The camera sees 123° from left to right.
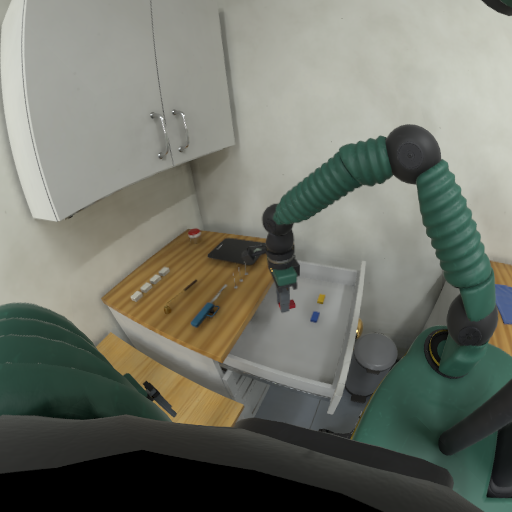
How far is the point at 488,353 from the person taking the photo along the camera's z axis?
0.315 metres

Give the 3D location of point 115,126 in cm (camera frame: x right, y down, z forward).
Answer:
(-35.4, -32.6, 46.3)

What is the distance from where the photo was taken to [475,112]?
496 mm

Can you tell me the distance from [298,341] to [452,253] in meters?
0.590

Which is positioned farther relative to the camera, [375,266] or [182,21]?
[375,266]

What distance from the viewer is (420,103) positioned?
600 millimetres

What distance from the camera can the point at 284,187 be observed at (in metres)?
1.052

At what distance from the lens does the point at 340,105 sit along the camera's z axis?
0.749 metres

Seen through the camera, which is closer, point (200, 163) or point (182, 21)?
point (182, 21)

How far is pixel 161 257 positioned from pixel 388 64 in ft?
4.128

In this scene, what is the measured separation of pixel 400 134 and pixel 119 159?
607mm

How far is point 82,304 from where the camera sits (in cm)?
74.7

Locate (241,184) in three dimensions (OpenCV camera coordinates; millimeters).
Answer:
(-72, -354, 1139)

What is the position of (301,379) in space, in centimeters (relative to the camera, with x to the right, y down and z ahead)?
(12.0, 32.6, 56.2)

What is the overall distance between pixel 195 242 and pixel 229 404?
74.6 centimetres

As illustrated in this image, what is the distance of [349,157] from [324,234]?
791mm

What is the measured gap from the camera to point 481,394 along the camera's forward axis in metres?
0.251

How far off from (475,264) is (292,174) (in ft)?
2.815

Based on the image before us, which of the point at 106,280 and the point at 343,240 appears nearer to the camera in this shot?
the point at 106,280

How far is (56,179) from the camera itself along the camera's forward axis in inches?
14.29

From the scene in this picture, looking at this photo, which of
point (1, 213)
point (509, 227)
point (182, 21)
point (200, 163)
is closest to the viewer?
point (1, 213)

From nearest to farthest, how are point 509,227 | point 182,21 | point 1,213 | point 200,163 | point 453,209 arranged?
point 453,209 < point 1,213 < point 182,21 < point 509,227 < point 200,163

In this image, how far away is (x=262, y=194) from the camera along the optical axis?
1.121 metres
